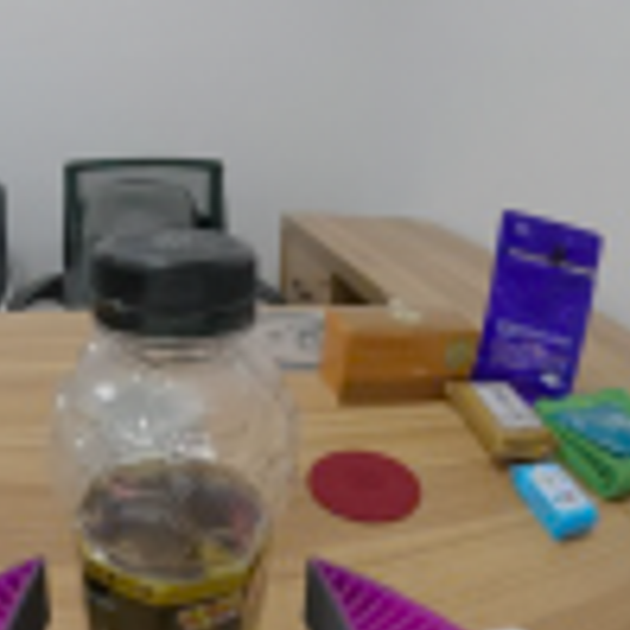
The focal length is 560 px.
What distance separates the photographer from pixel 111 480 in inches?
4.83

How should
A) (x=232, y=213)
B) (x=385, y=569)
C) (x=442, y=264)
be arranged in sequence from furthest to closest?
(x=232, y=213) → (x=442, y=264) → (x=385, y=569)

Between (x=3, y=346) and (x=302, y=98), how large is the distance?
4.659 ft

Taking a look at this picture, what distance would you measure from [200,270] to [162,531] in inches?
2.56

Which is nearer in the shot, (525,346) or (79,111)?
(525,346)

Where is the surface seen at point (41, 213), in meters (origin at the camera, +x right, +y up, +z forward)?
(-0.845, 0.339, 1.584)

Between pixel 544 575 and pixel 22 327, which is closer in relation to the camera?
pixel 544 575

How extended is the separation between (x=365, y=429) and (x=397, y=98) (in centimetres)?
150.8

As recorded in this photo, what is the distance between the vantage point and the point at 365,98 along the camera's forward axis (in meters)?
1.800

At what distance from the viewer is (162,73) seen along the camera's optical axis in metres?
1.571

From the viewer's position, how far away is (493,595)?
0.321 m

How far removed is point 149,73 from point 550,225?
4.611 ft

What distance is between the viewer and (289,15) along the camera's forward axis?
64.20 inches

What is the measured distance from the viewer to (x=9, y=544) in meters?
0.299

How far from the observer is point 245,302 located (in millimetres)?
133

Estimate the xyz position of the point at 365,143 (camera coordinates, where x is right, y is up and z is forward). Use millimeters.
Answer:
(194, 585, 1849)

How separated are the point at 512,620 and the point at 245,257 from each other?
303 millimetres

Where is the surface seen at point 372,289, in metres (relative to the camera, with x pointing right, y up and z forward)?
(0.101, 0.045, 0.962)

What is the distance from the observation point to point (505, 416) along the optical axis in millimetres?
484

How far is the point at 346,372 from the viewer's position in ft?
1.752

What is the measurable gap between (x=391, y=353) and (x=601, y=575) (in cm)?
29.1

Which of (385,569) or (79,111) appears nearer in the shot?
(385,569)

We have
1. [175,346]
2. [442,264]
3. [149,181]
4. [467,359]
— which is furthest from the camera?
[149,181]
